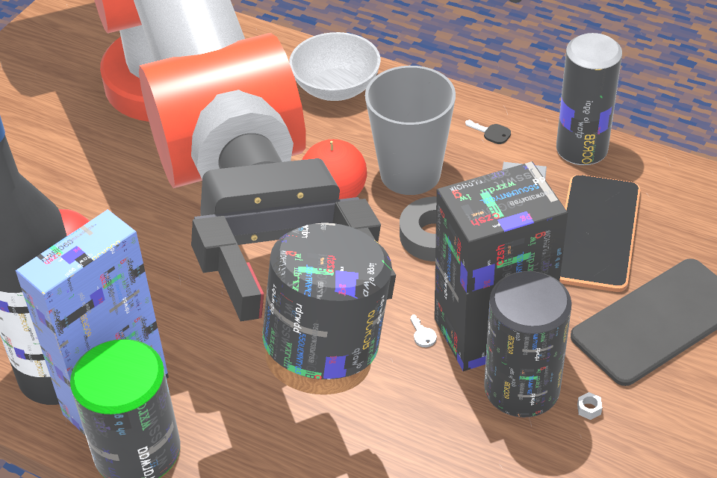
From this vantage point, how far off is the cup at <410, 143>? In centimetres, please. 126 cm
How much farther away does the key at <492, 132> sit than the box at <88, 299>? In centimetres, please. 34 cm
camera to the surface at <112, 89> distance pls
In centimetres, please. 140 cm
the camera and the can at <588, 98> more than 250 cm apart? Return a boolean. false
Tell me which of the surface at <219, 194> and the surface at <296, 74> sits nearer to the lens. the surface at <219, 194>
How long would a straight line from the key at <492, 132> to the can at <588, 98> be? In centimetres, please. 13 cm
Between the box at <88, 299> and the cup at <410, 143>, how far is it? In centimetres, please. 37 cm
I need to know: is the surface at <491, 309> over 50 cm from the camera? Return a boolean. true
